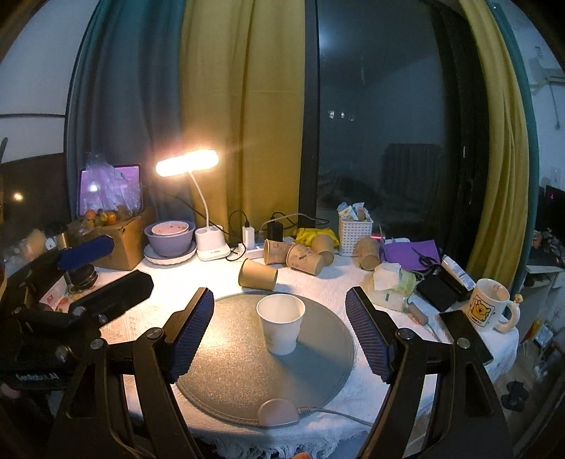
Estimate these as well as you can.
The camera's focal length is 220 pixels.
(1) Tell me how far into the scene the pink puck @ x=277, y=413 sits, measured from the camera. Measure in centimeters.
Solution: That's 19.5 centimeters.
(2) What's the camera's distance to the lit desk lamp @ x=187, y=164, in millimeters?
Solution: Close to 465 millimeters.
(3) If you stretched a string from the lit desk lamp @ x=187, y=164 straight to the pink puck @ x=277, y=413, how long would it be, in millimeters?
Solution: Somewhere around 513 millimeters.
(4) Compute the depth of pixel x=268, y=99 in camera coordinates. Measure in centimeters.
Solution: Pixel x=268, y=99 sits about 51.7 centimeters away.
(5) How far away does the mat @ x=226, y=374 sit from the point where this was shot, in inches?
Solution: About 10.0 inches from the camera.
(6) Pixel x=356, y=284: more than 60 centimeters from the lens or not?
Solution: No.
